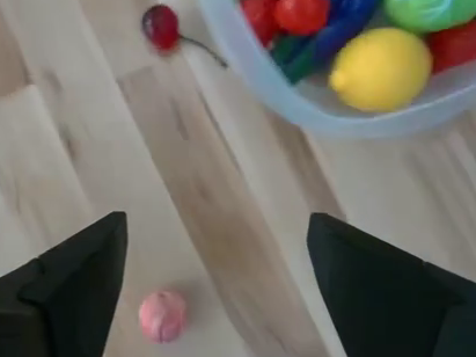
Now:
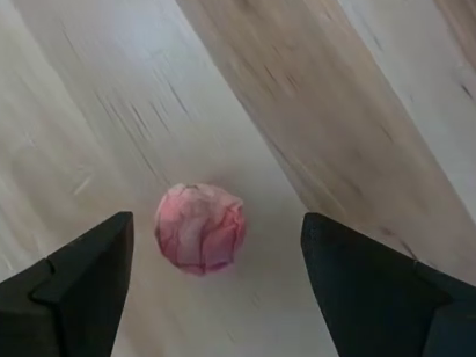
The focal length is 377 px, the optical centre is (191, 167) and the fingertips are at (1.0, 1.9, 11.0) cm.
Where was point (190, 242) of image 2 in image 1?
[156, 328]
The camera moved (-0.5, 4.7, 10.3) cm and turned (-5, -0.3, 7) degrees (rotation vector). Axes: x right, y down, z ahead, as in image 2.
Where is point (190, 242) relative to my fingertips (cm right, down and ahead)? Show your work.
In image 1: (156, 328)
Lens distortion: small
Corrected for the turn = (156, 328) rotated by (5, 0.3, -7) degrees = (176, 293)
Shift in y = 293 − 242 = 51 px
Pixels from centre = 293 − 167 = 126 px
Depth = (focal length × move down − pixels from centre × move ahead) / shift = (377 × 4.7 − 126 × 10.3) / 51 = (1771.9 − 1297.8) / 51 = 474.1 / 51 = 9.3 cm
Right of the camera = (x − centre x) × depth / focal length = (190 − 191) × 9.3 / 377 = 0.0 cm
Down from the camera = (y − centre y) × depth / focal length = (242 − 167) × 9.3 / 377 = 1.9 cm
Offset = (right, down, depth) − fingertips = (0.0, 1.9, 9.3) − (1.0, 1.9, 11.0) = (-1.0, 0.0, -1.7) cm
Between the fingers? yes
